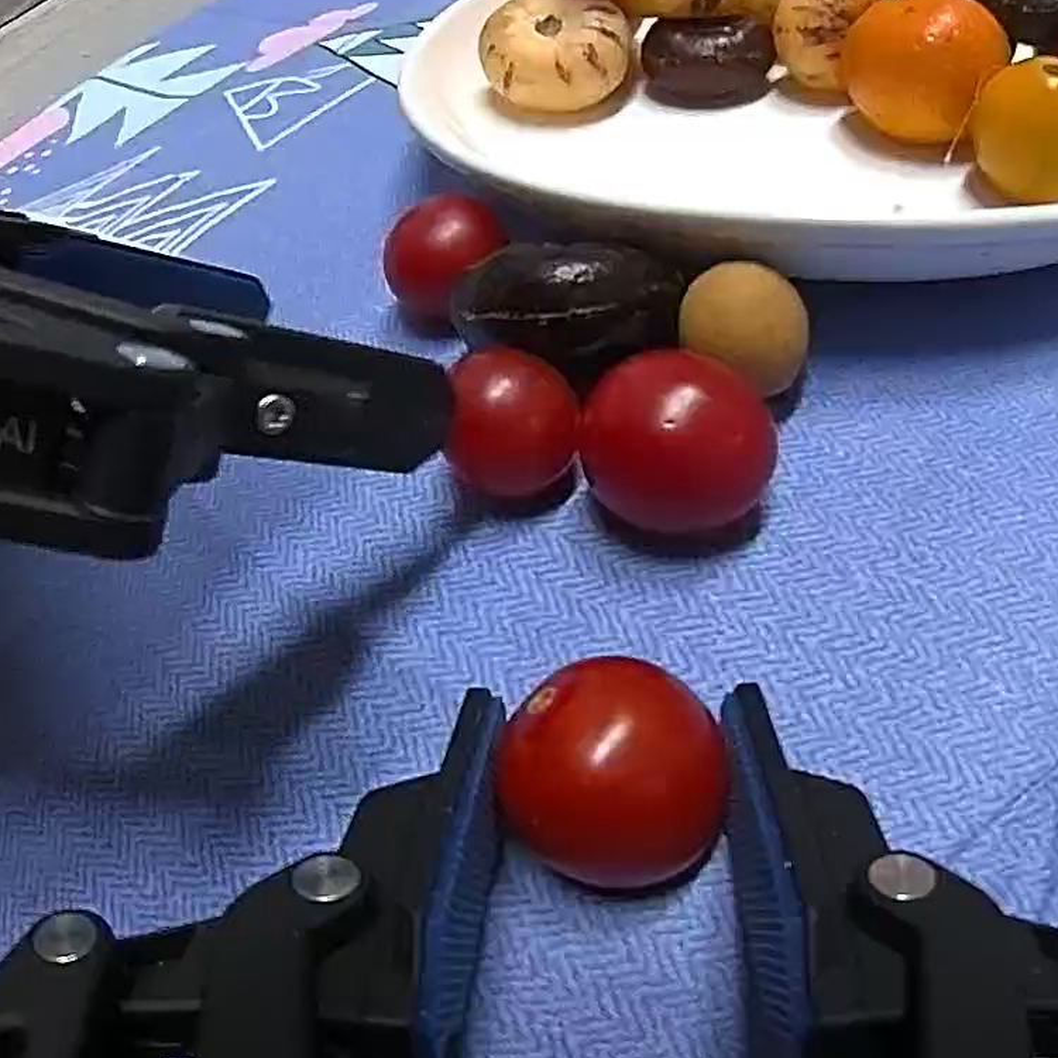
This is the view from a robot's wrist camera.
> left or right: which way should the white plate at pixel (789,182) move to be centred horizontally in the shot?
Left.
> Is the red fruit at pixel (608,768) narrow enough to fit between gripper fingers opened all the way to 1cm? Reply YES or NO.
NO.
> is the white plate at pixel (789,182) left or right of the red fruit at pixel (608,768) in this picture?
Right.
> When the white plate at pixel (789,182) is the comparison point, does the red fruit at pixel (608,768) sit closer to the camera or farther from it?
Closer.
